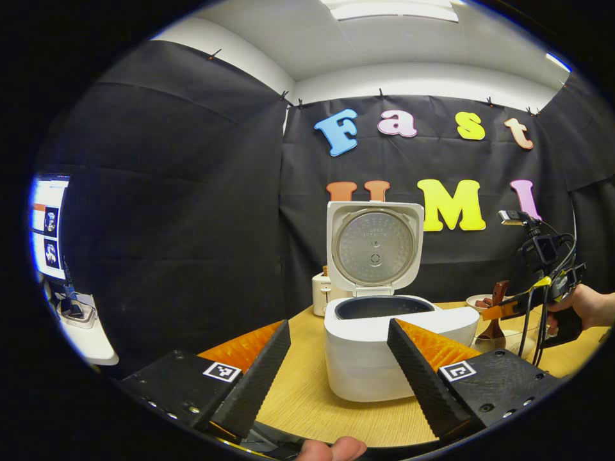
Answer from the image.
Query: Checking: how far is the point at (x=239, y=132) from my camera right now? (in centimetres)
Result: Depth: 84.7 cm.
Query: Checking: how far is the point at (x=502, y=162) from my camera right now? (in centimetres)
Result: Depth: 64.7 cm.
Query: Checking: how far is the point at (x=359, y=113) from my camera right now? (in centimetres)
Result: Depth: 98.4 cm.
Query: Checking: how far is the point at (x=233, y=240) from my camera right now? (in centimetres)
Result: Depth: 84.7 cm.
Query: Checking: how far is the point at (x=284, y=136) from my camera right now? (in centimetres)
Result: Depth: 110.6 cm.
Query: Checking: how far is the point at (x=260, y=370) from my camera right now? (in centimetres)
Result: Depth: 8.2 cm.
